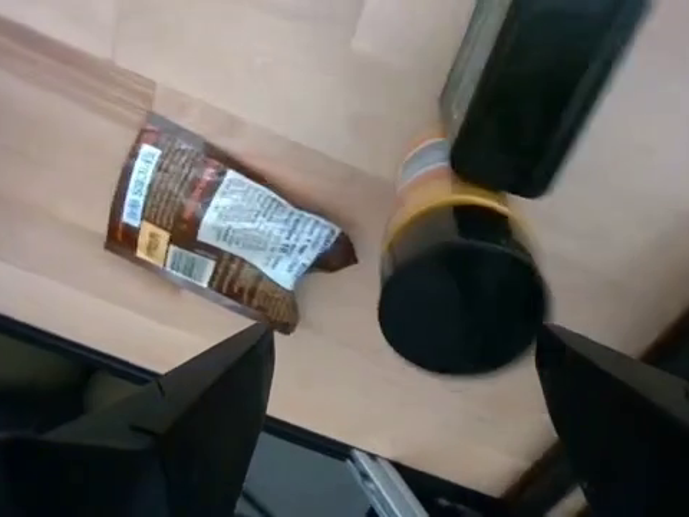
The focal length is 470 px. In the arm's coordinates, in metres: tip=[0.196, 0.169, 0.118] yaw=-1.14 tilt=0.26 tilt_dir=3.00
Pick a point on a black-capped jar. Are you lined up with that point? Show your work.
Black-capped jar: pixel (458, 293)
Where the gripper would land: (409, 316)
Offset right in the picture ~ 0.012 m
Offset up in the picture ~ 0.008 m
Picture right, in the arm's axes = (cos(yaw), sin(yaw)) = (cos(-1.14), sin(-1.14)) = (0.418, -0.909)
Picture up, in the arm's axes = (-sin(yaw), cos(yaw)) = (0.909, 0.418)
Move = offset right * picture right + offset up * picture up = 0.012 * (0.418, -0.909) + 0.008 * (0.909, 0.418) = (0.012, -0.008) m
New position = tip + move = (0.196, 0.169) + (0.012, -0.008) = (0.208, 0.161) m
Length of the move = sqrt(0.012**2 + (-0.008)**2) = 0.014 m
Lined up (within 0.02 m)? 0.014 < 0.02, so yes
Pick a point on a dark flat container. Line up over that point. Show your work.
Dark flat container: pixel (540, 86)
Where the gripper would land: (409, 316)
Offset right in the picture ~ 0.028 m
Offset up in the picture ~ 0.049 m
Picture right, in the arm's axes = (cos(yaw), sin(yaw)) = (cos(-1.14), sin(-1.14)) = (0.418, -0.909)
Picture up, in the arm's axes = (-sin(yaw), cos(yaw)) = (0.909, 0.418)
Move = offset right * picture right + offset up * picture up = 0.028 * (0.418, -0.909) + 0.049 * (0.909, 0.418) = (0.056, -0.005) m
New position = tip + move = (0.196, 0.169) + (0.056, -0.005) = (0.252, 0.164) m
Length of the move = sqrt(0.056**2 + (-0.005)**2) = 0.056 m
Already lined up (within 0.02 m)? 0.056 >= 0.02, so no
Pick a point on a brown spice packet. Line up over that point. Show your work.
Brown spice packet: pixel (228, 229)
Where the gripper would land: (409, 316)
Offset right in the picture ~ -0.091 m
Offset up in the picture ~ -0.036 m (measured parallel to the ground, though from here the point appears above the landing spot)
Picture right, in the arm's axes = (cos(yaw), sin(yaw)) = (cos(-1.14), sin(-1.14)) = (0.418, -0.909)
Picture up, in the arm's axes = (-sin(yaw), cos(yaw)) = (0.909, 0.418)
Move = offset right * picture right + offset up * picture up = -0.091 * (0.418, -0.909) + (-0.036) * (0.909, 0.418) = (-0.071, 0.068) m
New position = tip + move = (0.196, 0.169) + (-0.071, 0.068) = (0.125, 0.237) m
Length of the move = sqrt((-0.071)**2 + 0.068**2) = 0.098 m
Already lined up (within 0.02 m)? 0.098 >= 0.02, so no
